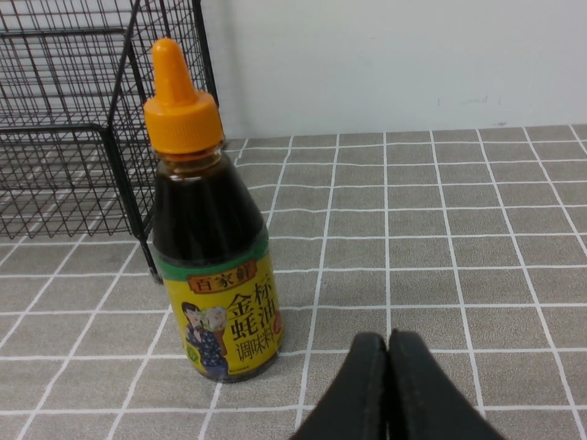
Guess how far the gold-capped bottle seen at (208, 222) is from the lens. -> 26.4 cm
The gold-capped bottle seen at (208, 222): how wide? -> 4.8 cm
